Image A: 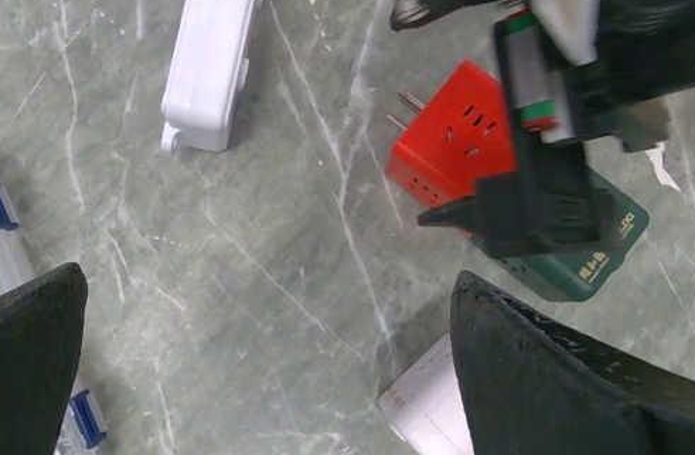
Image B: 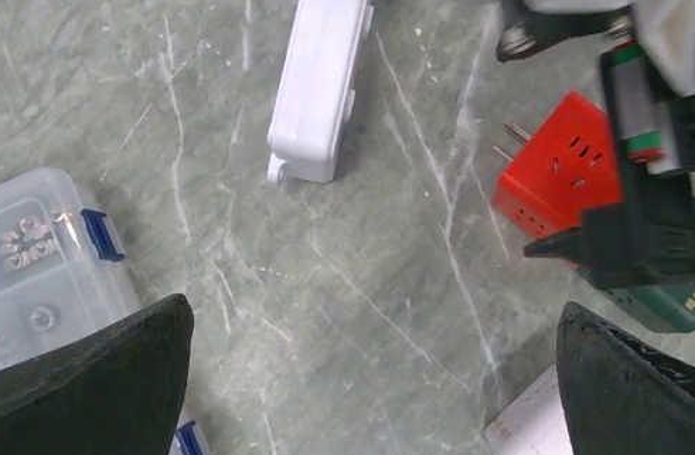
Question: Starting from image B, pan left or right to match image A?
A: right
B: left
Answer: A

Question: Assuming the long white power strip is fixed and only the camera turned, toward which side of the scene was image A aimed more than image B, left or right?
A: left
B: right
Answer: B

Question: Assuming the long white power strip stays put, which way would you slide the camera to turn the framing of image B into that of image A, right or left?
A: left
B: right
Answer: B

